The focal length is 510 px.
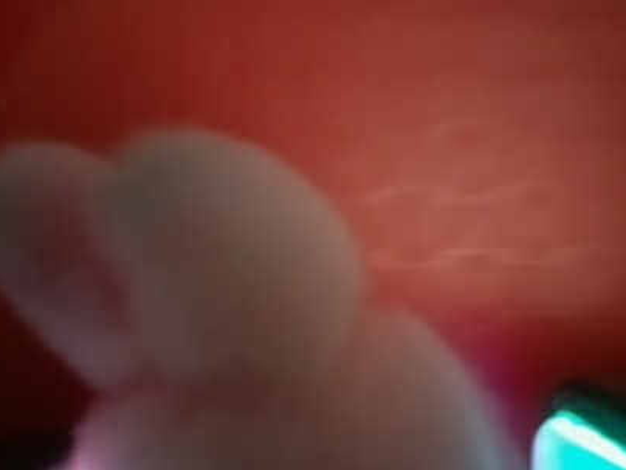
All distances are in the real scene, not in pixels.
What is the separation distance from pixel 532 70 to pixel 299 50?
1.43 inches

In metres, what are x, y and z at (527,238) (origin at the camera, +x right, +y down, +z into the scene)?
(0.035, 0.000, 0.083)

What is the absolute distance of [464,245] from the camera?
0.084 metres

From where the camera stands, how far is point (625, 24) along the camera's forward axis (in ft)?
0.252

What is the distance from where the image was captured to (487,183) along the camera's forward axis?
0.083m

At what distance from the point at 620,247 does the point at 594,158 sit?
0.015 m

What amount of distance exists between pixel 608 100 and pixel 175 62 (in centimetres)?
6.8

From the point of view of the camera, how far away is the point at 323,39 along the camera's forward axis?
80 mm

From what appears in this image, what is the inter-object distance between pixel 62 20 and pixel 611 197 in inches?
3.57

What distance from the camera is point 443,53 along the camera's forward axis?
0.080m

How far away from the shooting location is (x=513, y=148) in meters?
0.082

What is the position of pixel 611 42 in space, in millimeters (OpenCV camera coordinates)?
(46, -30, 77)

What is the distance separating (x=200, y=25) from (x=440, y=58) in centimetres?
3.7

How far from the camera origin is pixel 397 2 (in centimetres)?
7.8

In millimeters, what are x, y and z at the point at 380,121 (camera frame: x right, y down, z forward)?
(11, -18, 83)

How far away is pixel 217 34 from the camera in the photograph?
0.079 meters

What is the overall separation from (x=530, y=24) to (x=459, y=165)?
24mm

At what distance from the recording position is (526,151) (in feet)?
0.268
